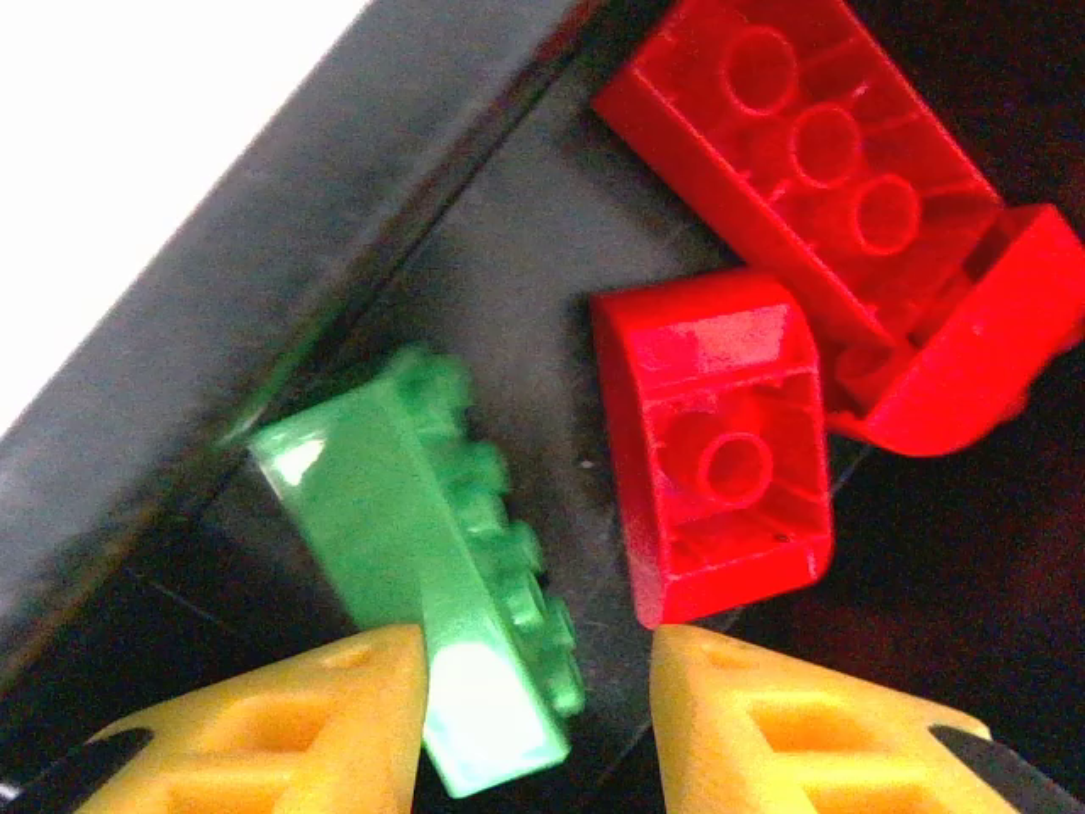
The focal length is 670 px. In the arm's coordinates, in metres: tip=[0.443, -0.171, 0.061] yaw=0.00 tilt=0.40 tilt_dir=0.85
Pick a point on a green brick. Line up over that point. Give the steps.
Green brick: at (438, 567)
Where the gripper would land: (530, 646)
Gap right in the image ≈ -0.012 m
Gap up in the image ≈ 0.014 m
Image right, in the arm's axes = (cos(yaw), sin(yaw)) = (cos(0.00), sin(0.00)) = (1.000, 0.000)
Image up, in the arm's axes = (-sin(yaw), cos(yaw)) = (0.000, 1.000)
Move = gap right × image right + gap up × image up = -0.012 × (1.000, 0.000) + 0.014 × (0.000, 1.000) = (-0.012, 0.014) m
Goal = tip + move = (0.443, -0.171) + (-0.012, 0.014) = (0.431, -0.157) m
Distance to move = √((-0.012)² + 0.014²) = 0.018 m
Lined up to begin with (within 0.02 m)? 0.018 < 0.02, so yes
